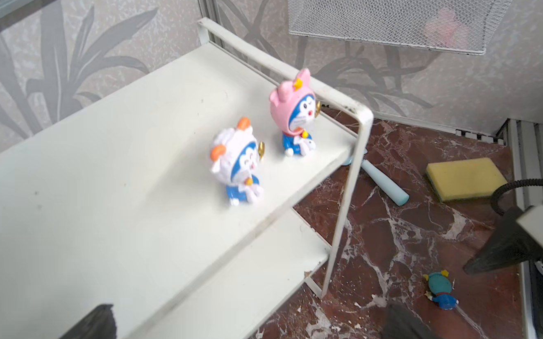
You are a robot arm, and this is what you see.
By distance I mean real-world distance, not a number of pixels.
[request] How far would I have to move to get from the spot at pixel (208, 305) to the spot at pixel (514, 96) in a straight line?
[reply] around 70.7cm
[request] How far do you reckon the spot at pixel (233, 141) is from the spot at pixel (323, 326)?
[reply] around 38.7cm
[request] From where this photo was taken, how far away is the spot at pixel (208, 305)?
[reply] around 30.4cm
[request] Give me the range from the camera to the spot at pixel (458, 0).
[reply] around 48.2cm
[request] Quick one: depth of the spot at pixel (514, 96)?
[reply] around 61.1cm
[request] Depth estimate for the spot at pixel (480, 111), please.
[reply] around 65.9cm
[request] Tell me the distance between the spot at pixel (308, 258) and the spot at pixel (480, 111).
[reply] around 58.2cm
